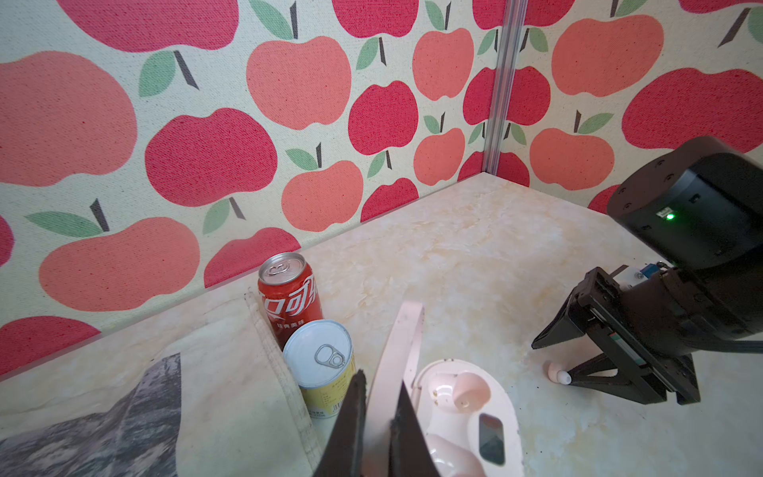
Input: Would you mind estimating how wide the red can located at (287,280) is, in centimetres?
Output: 6.1
